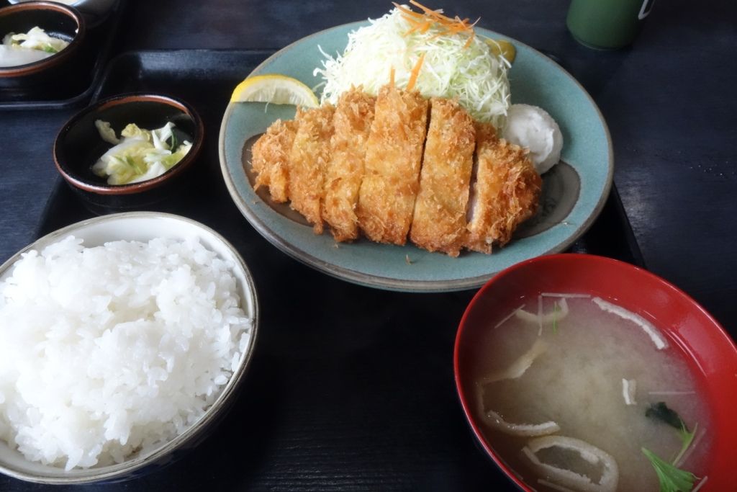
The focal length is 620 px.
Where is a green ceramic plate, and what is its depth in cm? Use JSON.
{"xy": [410, 261], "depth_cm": 36.8}
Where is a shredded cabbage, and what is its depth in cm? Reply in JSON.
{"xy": [435, 71], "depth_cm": 41.9}
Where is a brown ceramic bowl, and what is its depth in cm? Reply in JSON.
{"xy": [92, 147], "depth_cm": 42.3}
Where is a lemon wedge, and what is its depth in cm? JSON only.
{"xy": [274, 91], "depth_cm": 43.7}
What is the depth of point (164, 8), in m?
0.569
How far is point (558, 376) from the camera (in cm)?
28.7
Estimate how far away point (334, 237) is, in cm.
37.9
